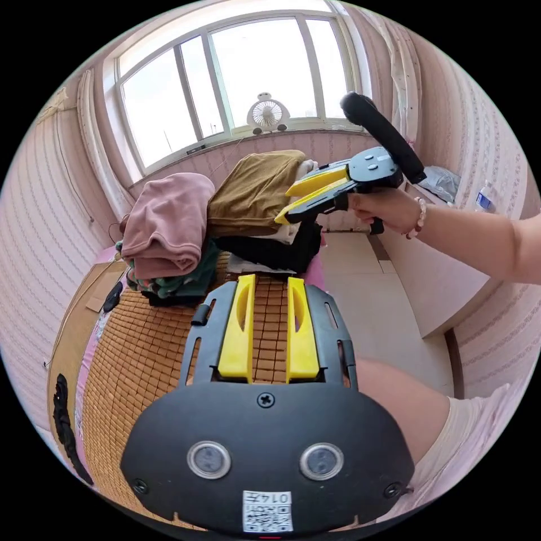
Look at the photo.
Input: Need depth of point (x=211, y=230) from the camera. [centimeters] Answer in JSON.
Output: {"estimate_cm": 55.1}
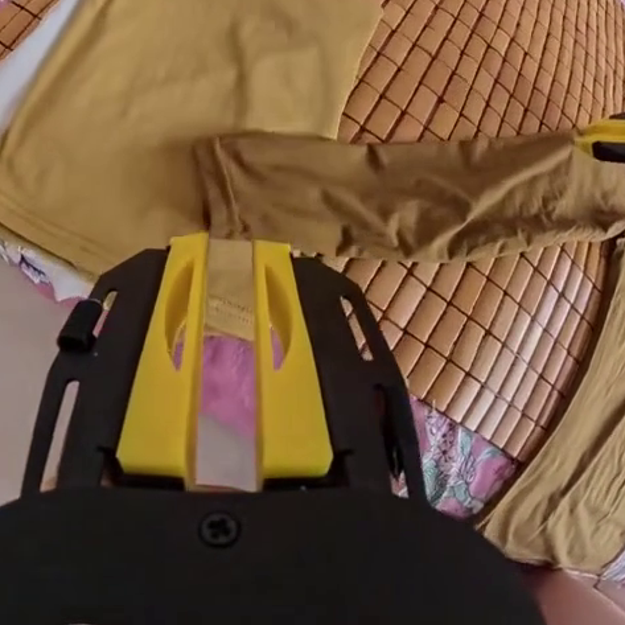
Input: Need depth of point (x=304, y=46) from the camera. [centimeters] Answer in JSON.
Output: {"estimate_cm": 29.0}
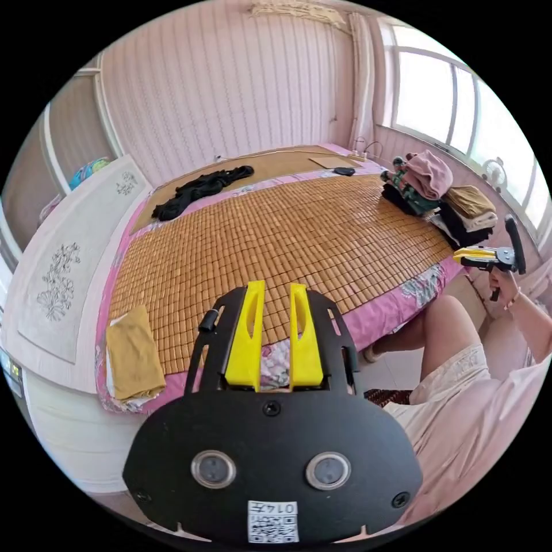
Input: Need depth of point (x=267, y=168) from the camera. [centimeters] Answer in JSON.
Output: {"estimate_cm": 134.6}
